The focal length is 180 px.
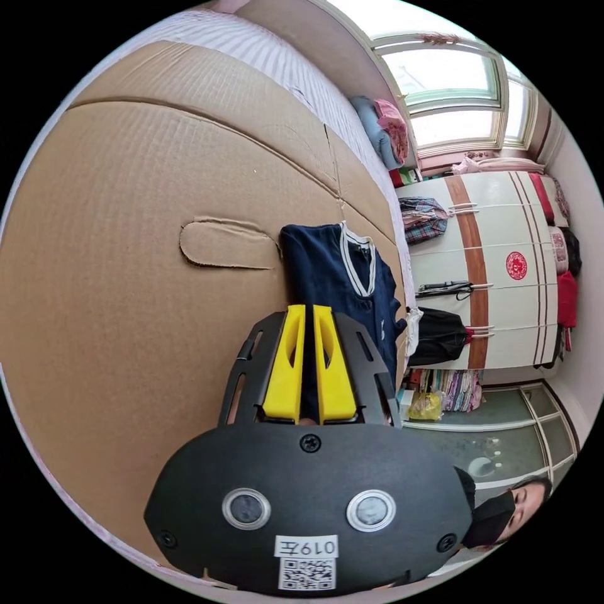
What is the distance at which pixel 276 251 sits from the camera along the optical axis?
0.818ft

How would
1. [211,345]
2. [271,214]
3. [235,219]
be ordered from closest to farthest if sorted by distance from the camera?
[211,345] < [235,219] < [271,214]

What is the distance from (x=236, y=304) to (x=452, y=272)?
10.077 feet

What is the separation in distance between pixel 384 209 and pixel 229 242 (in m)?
1.033

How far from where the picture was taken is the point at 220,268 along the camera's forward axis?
0.587 ft

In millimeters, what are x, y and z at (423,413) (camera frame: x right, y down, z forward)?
(1948, 1768, 2183)

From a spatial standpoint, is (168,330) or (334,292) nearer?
(168,330)

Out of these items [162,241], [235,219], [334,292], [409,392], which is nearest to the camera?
[162,241]

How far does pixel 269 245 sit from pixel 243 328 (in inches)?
4.75

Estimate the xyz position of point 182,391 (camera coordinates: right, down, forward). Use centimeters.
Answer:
(-11.7, 8.2, 13.4)

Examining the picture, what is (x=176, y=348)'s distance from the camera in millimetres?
136

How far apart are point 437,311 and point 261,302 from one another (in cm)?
287.6

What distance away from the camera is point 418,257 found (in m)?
2.450

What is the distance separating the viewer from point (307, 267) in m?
0.275

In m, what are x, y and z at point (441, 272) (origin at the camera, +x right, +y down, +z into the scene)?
(2.123, -0.508, 2.232)

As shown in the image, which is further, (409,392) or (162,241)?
(409,392)

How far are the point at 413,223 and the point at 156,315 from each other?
297.4 centimetres

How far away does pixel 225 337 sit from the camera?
0.179 metres

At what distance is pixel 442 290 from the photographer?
2222 mm

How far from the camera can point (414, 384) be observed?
2.839 m

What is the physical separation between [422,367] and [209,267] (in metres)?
3.364

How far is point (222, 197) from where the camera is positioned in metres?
0.179

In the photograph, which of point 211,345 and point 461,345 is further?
point 461,345
